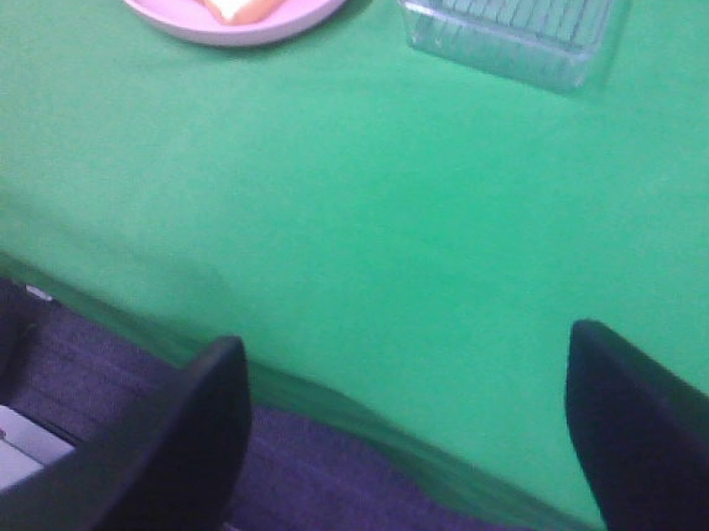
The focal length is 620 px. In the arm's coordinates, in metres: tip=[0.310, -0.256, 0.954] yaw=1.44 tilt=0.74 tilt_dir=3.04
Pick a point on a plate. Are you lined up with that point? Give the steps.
Plate: at (171, 11)
Spot straight below the gripper: (395, 426)
Error right in the image ~ -0.157 m
Error up in the image ~ 0.277 m
Image right, in the arm's axes = (cos(yaw), sin(yaw)) = (cos(1.44), sin(1.44)) = (0.130, 0.991)
Image up, in the arm's axes = (-sin(yaw), cos(yaw)) = (-0.991, 0.130)
Move = error right * image right + error up * image up = -0.157 * (0.130, 0.991) + 0.277 * (-0.991, 0.130) = (-0.295, -0.120) m
Target = tip + move = (0.310, -0.256) + (-0.295, -0.120) = (0.015, -0.376) m
Distance to move = sqrt((-0.295)**2 + (-0.120)**2) = 0.318 m
Lined up (within 0.02 m)? 0.318 >= 0.02, so no
